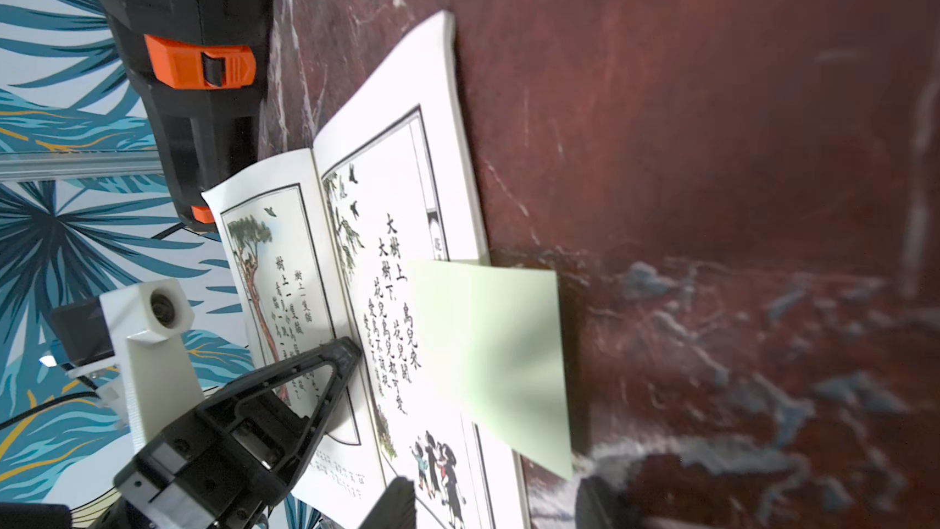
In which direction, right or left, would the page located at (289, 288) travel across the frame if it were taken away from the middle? left
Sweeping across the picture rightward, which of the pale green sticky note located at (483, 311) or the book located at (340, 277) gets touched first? the book
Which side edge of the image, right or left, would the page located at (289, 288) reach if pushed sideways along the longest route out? right
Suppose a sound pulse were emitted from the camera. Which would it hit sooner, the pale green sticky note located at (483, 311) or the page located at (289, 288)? the pale green sticky note
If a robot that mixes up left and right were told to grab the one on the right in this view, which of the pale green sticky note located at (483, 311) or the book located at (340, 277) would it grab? the book
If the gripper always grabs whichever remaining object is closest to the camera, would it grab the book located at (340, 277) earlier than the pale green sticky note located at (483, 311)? no
